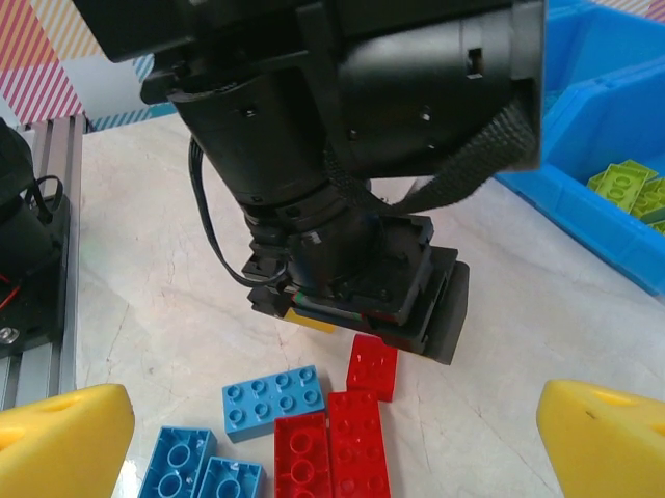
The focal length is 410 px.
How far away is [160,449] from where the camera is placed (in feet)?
0.792

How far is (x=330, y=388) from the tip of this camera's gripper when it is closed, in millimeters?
203

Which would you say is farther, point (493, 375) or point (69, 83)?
point (69, 83)

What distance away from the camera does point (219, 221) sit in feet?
1.359

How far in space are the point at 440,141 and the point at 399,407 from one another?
21.3 centimetres

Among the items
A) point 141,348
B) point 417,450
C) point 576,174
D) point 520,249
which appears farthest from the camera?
point 576,174

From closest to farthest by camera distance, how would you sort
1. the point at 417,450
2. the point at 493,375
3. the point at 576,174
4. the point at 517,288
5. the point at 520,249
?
the point at 417,450 → the point at 493,375 → the point at 517,288 → the point at 520,249 → the point at 576,174

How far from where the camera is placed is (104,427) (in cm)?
8.3

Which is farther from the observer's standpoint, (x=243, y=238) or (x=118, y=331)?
(x=243, y=238)

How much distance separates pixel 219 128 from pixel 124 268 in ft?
0.965

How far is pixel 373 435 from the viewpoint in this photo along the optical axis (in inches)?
9.66

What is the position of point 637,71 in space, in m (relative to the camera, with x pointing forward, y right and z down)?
(0.357, 0.274, -0.159)

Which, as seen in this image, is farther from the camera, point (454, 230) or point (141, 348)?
point (454, 230)

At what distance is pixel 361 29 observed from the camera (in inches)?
4.16

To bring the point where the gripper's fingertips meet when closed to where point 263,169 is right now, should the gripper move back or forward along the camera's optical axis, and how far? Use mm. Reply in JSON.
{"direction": "forward", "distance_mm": 51}

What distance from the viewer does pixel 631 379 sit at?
27.9 cm

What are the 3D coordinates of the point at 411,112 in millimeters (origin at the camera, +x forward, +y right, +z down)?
(108, 22, -37)

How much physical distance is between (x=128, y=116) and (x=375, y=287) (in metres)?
0.593

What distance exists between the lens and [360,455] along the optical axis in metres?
0.237

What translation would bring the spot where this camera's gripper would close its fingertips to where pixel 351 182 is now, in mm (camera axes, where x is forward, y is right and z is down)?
(43, 7, -58)

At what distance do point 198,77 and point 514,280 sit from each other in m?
0.304

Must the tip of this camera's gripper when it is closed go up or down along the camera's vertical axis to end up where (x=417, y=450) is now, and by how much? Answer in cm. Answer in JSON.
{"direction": "down", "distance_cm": 9.1}

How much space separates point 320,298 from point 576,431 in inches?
5.10

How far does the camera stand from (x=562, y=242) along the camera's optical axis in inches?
14.63

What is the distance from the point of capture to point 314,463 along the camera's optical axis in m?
0.235

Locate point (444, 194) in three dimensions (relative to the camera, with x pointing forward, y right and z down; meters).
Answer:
(0.123, 0.035, -0.017)

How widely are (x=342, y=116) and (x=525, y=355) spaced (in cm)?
25.4
